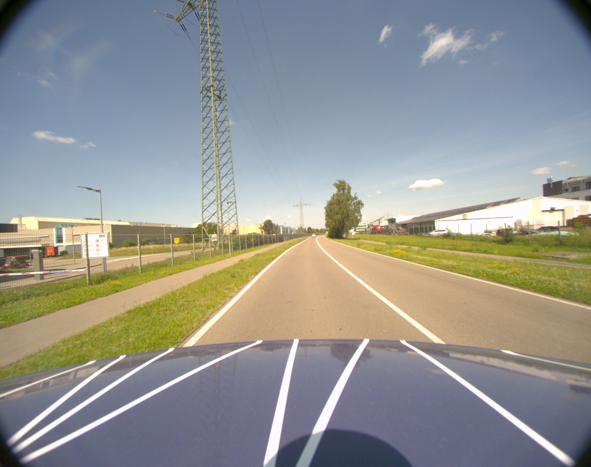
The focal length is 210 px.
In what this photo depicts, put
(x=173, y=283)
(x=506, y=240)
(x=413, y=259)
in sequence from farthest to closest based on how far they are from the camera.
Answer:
(x=506, y=240), (x=413, y=259), (x=173, y=283)

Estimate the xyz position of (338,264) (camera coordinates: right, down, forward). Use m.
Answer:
(2.24, 1.54, 11.13)

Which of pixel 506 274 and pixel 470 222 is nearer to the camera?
pixel 506 274

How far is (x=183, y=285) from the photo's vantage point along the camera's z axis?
7.84 meters

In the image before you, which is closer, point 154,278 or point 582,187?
point 154,278

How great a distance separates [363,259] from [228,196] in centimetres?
2617

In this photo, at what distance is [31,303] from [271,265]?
8.43 m

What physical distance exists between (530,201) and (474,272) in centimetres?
5537

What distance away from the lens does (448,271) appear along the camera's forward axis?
8106mm

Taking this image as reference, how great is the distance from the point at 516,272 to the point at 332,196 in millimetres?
50260

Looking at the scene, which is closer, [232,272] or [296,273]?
[296,273]

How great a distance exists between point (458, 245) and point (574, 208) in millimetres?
40795

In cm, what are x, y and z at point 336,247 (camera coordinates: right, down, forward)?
(478, 136, 2511)

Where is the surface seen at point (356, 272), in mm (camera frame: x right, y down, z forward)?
(2527, 1550, 8719)

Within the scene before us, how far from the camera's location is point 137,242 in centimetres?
1082

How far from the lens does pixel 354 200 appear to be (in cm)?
5256

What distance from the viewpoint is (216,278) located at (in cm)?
835

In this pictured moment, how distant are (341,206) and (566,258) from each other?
1522 inches

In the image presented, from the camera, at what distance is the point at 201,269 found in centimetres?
1204

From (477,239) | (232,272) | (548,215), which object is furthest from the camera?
(548,215)

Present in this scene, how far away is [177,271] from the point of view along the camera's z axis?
10.8 m

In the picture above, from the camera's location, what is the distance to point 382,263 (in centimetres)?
1098

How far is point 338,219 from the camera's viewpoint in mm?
50038
